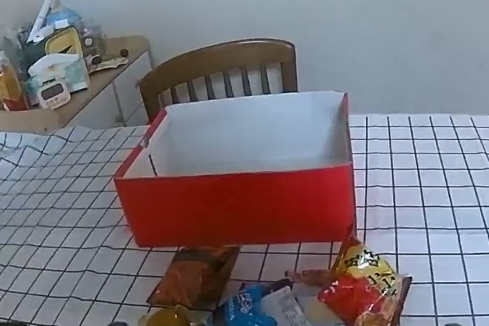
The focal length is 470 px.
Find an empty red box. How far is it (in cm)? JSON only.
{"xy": [238, 203], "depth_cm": 52.3}
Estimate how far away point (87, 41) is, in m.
1.274
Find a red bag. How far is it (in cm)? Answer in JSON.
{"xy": [363, 293], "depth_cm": 40.9}
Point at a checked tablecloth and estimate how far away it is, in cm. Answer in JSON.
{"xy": [473, 230], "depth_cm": 54.3}
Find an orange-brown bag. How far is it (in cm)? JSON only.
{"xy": [193, 274], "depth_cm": 46.5}
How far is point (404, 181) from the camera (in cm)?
64.4
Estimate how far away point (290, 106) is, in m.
0.672
